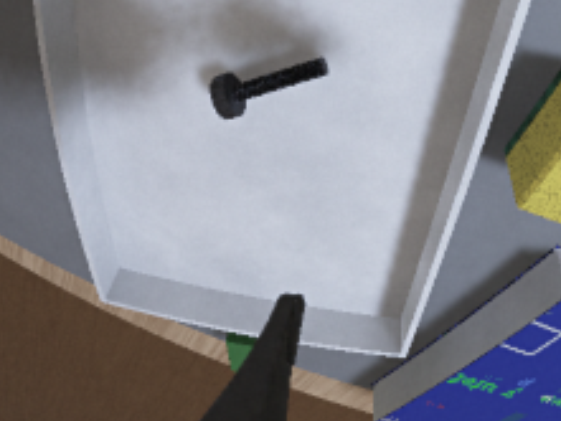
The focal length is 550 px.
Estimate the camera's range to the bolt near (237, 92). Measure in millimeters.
224 millimeters
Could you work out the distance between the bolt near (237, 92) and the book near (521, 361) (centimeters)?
22.0 centimeters
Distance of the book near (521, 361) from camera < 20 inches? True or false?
true
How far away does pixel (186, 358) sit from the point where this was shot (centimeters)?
226.5 centimeters
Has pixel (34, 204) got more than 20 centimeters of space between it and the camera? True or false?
true
